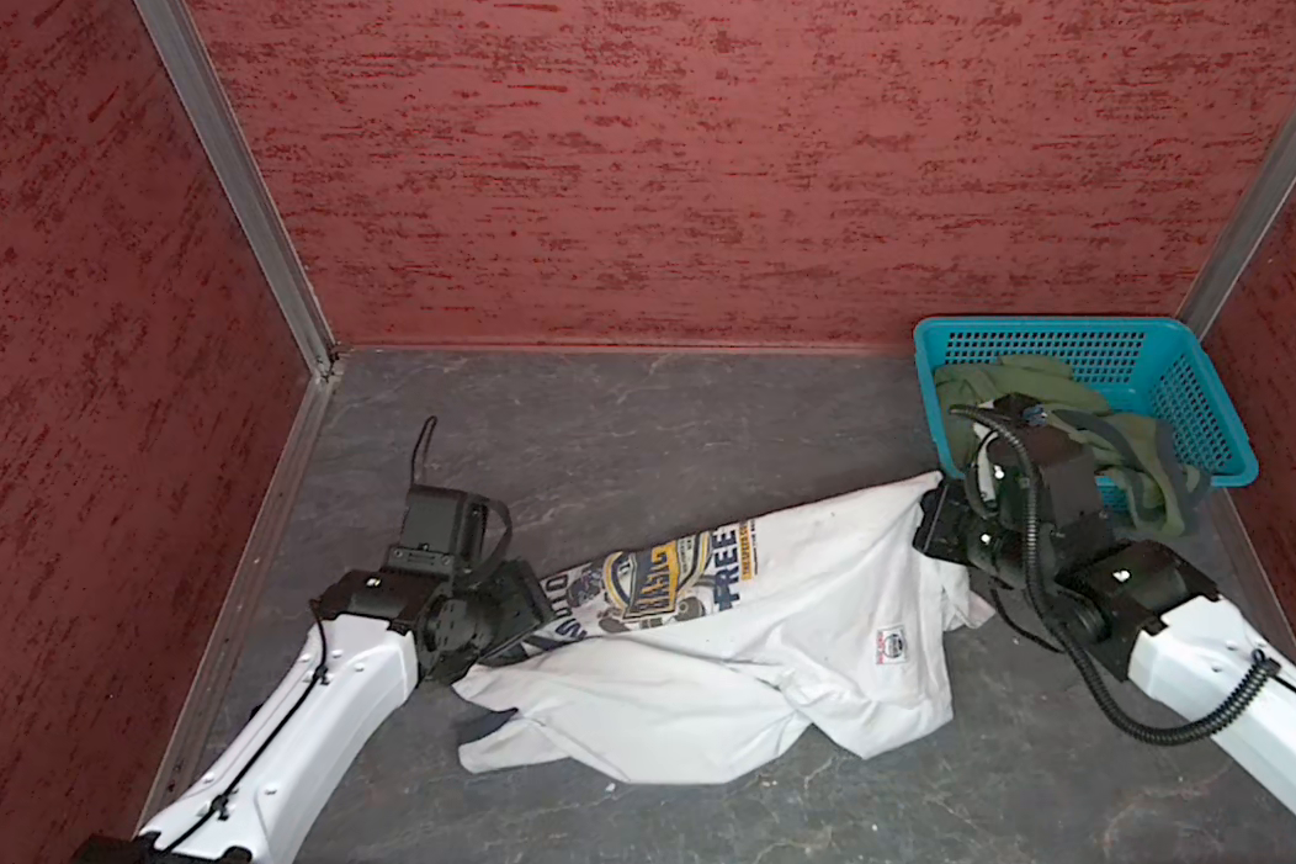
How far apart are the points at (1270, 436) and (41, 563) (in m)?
1.286
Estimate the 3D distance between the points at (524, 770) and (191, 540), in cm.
45.4
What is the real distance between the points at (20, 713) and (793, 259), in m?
0.913
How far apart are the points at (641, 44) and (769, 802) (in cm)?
77.3
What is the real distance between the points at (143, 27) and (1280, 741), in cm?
111.8
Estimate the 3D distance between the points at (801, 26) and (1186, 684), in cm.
70.9
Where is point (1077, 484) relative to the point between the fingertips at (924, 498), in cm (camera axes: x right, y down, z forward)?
4.8, -2.5, -22.7
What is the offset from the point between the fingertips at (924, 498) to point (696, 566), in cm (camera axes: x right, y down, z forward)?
-21.3, 7.6, 9.3
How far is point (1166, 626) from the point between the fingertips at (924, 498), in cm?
30.6
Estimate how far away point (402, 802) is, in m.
0.855
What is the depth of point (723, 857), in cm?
82.6
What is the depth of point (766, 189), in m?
1.060
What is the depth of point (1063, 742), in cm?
90.1
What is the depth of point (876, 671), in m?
0.843
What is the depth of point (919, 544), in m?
0.729
